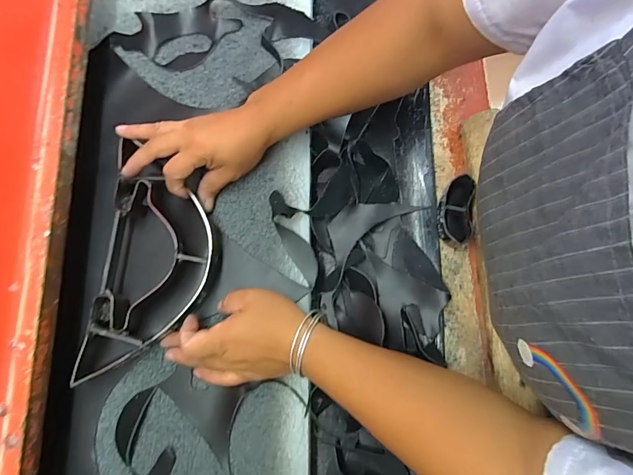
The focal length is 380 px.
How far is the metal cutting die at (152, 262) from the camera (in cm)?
40.8
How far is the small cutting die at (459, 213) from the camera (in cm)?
42.3
